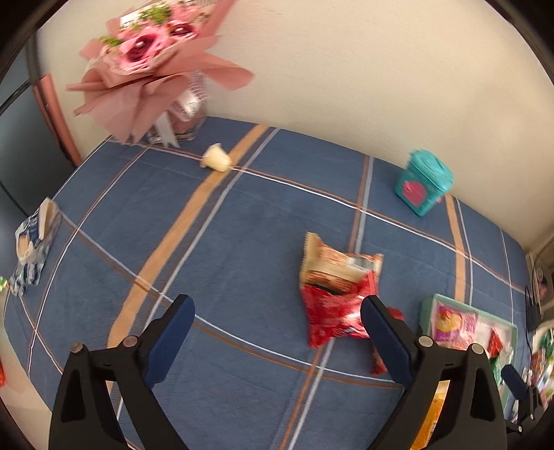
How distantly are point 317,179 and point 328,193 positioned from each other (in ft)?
0.11

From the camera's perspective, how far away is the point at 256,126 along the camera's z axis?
403 mm

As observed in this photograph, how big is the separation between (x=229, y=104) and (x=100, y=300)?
1.514 feet

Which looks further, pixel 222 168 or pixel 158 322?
pixel 222 168

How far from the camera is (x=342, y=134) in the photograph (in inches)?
15.59

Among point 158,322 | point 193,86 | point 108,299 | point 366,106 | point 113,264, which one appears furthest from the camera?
point 366,106

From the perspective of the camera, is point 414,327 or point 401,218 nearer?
point 414,327

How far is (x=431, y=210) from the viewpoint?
318mm

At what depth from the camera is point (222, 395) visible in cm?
17.2

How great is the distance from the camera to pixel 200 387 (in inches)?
6.82

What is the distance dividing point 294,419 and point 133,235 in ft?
1.01

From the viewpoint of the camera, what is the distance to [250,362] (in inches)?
7.61

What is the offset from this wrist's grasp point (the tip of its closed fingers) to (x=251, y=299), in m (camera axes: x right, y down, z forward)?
(-0.027, 0.033, 0.098)

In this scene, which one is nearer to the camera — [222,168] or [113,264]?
[113,264]

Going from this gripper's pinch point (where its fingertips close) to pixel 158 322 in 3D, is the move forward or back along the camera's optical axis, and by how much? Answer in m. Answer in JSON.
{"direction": "back", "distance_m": 0.056}

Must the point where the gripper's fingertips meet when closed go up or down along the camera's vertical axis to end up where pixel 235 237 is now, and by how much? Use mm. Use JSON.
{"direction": "up", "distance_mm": 36}

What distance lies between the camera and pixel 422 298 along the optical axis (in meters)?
0.23

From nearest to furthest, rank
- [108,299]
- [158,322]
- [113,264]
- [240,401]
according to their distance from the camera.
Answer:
[158,322] < [240,401] < [108,299] < [113,264]

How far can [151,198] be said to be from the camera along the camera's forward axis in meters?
0.29

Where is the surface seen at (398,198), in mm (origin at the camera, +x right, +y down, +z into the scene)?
(214, -70, 323)

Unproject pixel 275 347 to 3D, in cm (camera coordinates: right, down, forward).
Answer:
(0.0, 11.5, 20.3)

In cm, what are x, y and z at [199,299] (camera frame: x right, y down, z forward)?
(-8.7, 6.9, 22.3)

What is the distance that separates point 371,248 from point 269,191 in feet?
0.54

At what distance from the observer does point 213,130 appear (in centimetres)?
39.1

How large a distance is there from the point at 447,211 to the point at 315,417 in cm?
41.7

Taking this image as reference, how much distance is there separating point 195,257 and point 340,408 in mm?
247

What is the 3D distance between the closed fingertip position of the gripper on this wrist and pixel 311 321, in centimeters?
10.3
